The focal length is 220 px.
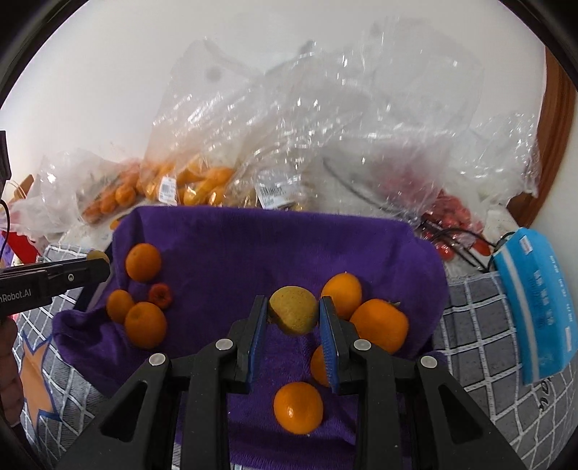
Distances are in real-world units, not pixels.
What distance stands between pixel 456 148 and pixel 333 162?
0.206m

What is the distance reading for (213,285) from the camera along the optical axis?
194mm

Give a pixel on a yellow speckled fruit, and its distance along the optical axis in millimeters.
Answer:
(294, 310), 107 millimeters

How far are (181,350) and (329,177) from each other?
0.678 ft

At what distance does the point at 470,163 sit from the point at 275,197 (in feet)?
0.869

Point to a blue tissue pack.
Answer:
(535, 307)

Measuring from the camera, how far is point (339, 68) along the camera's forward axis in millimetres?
169

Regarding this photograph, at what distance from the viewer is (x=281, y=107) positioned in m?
0.199

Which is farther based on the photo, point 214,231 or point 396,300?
point 214,231

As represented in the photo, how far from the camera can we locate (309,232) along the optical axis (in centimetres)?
20.7

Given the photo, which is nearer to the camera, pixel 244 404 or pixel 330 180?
pixel 244 404

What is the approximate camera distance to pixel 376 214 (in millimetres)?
216

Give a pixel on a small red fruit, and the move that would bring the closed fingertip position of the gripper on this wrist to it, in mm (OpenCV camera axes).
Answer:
(160, 295), offset (-120, 8, 42)

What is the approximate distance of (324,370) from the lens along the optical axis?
12.2 centimetres

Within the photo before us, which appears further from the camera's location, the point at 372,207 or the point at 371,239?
the point at 372,207

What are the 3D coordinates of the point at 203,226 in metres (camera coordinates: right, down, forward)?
(-0.095, -0.020, 0.223)

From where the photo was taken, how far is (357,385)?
6.4 centimetres

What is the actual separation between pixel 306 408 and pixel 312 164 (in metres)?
0.194

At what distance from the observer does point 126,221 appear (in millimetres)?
218

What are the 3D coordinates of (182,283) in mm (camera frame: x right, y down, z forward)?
(-107, 37, 195)
